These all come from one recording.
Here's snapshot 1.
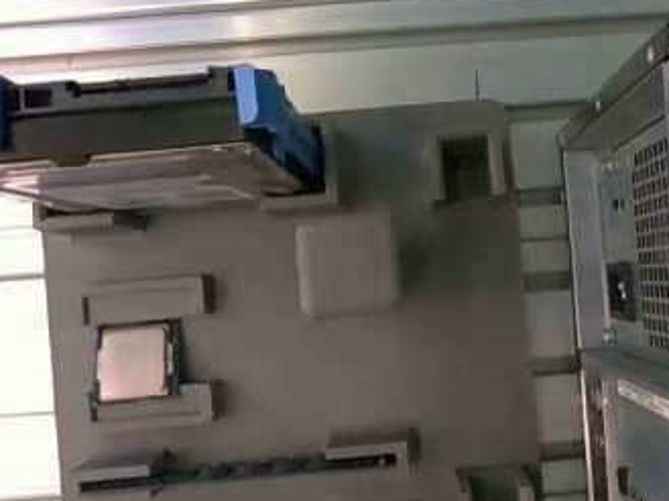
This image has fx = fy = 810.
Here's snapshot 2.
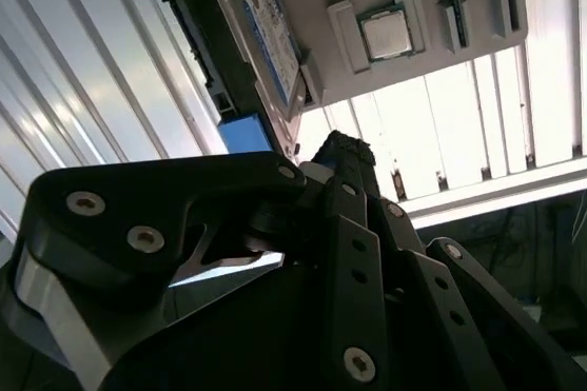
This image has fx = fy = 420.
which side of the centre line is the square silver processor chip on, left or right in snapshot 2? Right
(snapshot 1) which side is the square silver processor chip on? Left
